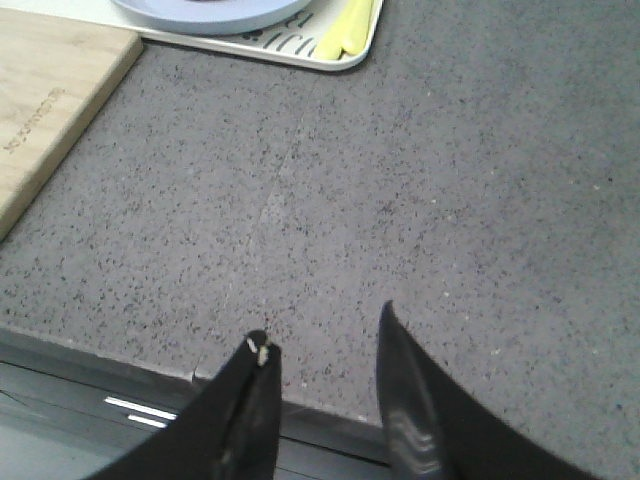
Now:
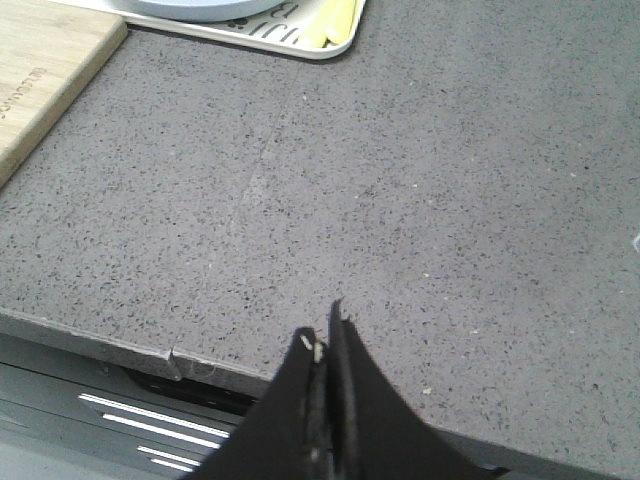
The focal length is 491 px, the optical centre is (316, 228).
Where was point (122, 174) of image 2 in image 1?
[142, 194]
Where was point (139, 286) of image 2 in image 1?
[161, 307]
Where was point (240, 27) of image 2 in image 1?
[255, 39]
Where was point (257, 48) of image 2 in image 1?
[272, 61]
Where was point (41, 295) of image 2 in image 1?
[67, 317]
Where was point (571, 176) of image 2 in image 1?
[594, 188]
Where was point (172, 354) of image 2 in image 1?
[195, 375]
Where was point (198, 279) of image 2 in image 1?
[219, 300]
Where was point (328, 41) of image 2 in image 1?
[344, 52]
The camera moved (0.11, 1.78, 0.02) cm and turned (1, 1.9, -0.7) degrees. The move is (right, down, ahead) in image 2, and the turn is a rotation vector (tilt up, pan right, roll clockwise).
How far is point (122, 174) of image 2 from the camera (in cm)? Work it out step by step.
Match in image 1: (142, 194)
Lens distortion: small
With the camera's turn undone = (142, 194) rotated by (-1, -1.9, 0.7) degrees = (124, 200)
Disparity in y = 200 − 174 = 26 px
Pixels from centre = 200 − 228 = -28 px
Depth = (focal length × move down − pixels from centre × move ahead) ÷ disparity = (491 × 1.78 − (-28) × 0.02) ÷ 26 = (873.98 − (-0.56)) ÷ 26 = 874.54 ÷ 26 = 33.6 cm
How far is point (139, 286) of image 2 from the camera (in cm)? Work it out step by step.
Match in image 1: (161, 307)
Lens distortion: small
With the camera's turn undone = (161, 307) rotated by (-1, -1.9, 0.7) degrees = (141, 315)
Disparity in y = 315 − 286 = 29 px
Pixels from centre = 315 − 228 = 87 px
Depth = (focal length × move down − pixels from centre × move ahead) ÷ disparity = (491 × 1.78 − 87 × 0.02) ÷ 29 = (873.98 − 1.74) ÷ 29 = 872.24 ÷ 29 = 30.1 cm
